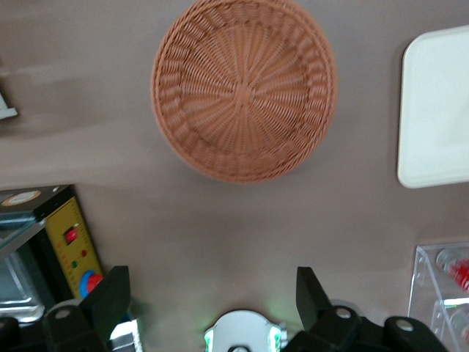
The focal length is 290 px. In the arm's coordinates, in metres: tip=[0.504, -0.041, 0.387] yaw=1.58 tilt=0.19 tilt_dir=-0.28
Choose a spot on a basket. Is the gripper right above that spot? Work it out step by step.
Basket: at (243, 89)
Where the gripper would land: (239, 137)
Gap right in the image ≈ 0.008 m
Gap up in the image ≈ 0.083 m
Image right, in the arm's axes = (cos(yaw), sin(yaw)) = (cos(1.58), sin(1.58)) = (-0.009, 1.000)
Image up, in the arm's axes = (-sin(yaw), cos(yaw)) = (-1.000, -0.009)
Move = gap right * image right + gap up * image up = 0.008 * (-0.009, 1.000) + 0.083 * (-1.000, -0.009) = (-0.083, 0.007) m
Target = tip + move = (0.504, -0.041) + (-0.083, 0.007) = (0.421, -0.034) m
Distance to move = sqrt((-0.083)^2 + 0.007^2) = 0.083 m
Lined up (within 0.02 m)? 0.083 >= 0.02, so no
